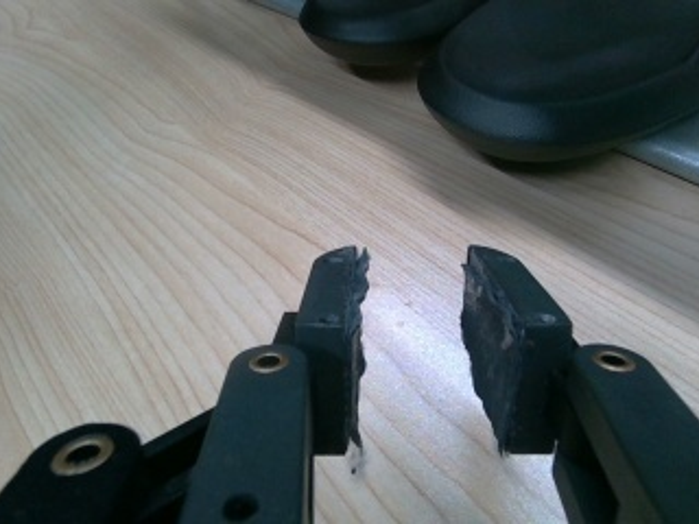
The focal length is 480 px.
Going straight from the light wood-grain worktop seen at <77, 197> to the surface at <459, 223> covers 7.2 in.
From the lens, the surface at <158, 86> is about 11.1 in away.
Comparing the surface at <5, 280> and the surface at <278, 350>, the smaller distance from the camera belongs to the surface at <278, 350>.
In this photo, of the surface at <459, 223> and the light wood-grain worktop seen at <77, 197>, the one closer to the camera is the surface at <459, 223>.
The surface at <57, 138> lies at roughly 10.7 in from the camera.
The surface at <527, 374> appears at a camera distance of 2.9 in.
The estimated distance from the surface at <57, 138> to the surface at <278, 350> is 10.3 in.
